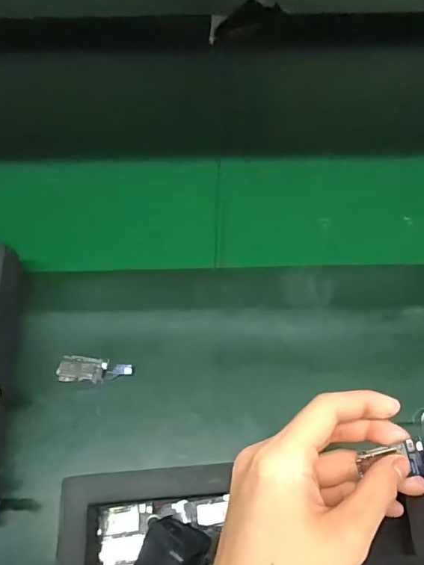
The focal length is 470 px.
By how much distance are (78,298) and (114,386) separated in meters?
0.092

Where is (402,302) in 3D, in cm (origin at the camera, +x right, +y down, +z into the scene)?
(16.2, 2.0, 37.8)

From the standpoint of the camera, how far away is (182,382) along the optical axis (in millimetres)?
394

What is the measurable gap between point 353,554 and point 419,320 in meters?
0.230

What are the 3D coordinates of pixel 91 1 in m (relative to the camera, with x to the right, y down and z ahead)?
(-0.296, -0.715, 1.466)

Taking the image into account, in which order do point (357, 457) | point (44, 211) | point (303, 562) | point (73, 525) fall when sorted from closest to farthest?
point (303, 562), point (357, 457), point (73, 525), point (44, 211)

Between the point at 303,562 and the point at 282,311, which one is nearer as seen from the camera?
the point at 303,562

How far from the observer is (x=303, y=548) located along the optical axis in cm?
19.0

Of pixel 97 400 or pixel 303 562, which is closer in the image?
pixel 303 562

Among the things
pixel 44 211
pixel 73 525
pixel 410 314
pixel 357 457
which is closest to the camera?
pixel 357 457

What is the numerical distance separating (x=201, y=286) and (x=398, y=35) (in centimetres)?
61.2

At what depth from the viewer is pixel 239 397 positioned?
1.253ft

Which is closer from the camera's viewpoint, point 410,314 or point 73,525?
point 73,525

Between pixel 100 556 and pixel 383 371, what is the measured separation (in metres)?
0.258

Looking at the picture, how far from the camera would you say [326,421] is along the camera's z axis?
220 mm

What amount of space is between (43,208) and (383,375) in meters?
0.780

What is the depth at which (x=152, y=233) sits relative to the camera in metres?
0.987

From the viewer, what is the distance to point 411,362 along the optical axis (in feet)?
1.198

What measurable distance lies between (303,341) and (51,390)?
0.211 metres

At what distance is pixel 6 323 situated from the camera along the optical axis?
1.357 ft

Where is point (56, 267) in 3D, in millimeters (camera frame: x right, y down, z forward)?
(-287, -11, 974)

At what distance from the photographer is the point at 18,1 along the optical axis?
149.7 centimetres

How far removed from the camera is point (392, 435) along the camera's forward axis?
0.239m
